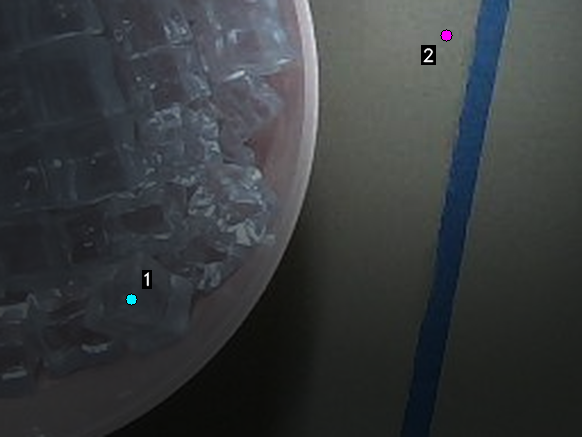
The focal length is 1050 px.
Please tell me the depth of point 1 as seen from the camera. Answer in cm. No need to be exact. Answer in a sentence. From where the picture was taken, point 1 is about 33 cm away.
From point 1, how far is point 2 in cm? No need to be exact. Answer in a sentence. Between point 1 and point 2, the distance is 14 cm.
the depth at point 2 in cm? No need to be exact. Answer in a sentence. The camera depth at point 2 is 36 cm.
